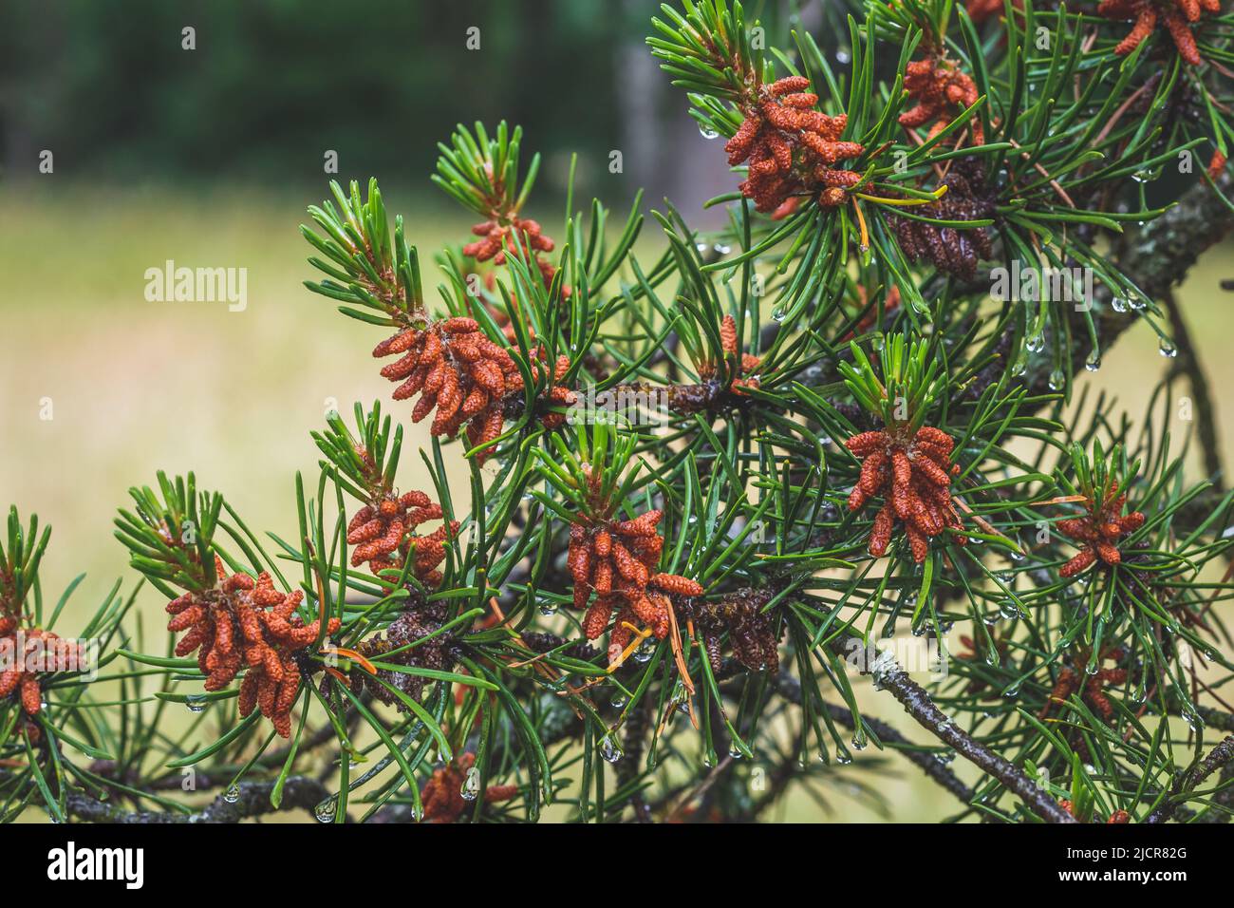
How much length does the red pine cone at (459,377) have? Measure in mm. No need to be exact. ~40 mm
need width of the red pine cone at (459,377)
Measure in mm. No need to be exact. ~24 mm
